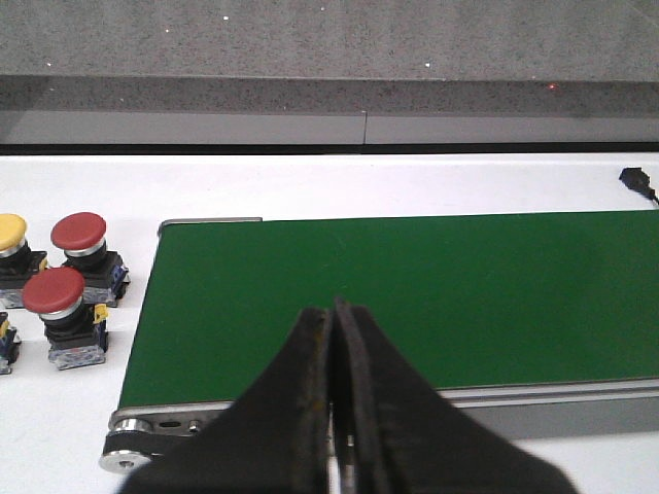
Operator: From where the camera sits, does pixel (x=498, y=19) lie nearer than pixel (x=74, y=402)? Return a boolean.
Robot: False
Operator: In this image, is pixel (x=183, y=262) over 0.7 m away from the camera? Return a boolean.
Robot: False
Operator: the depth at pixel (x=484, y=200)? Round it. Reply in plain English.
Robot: Pixel (x=484, y=200) lies at roughly 0.53 m from the camera.
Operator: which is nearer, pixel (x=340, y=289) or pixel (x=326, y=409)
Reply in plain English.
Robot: Of pixel (x=326, y=409) and pixel (x=340, y=289), the one nearer the lens is pixel (x=326, y=409).
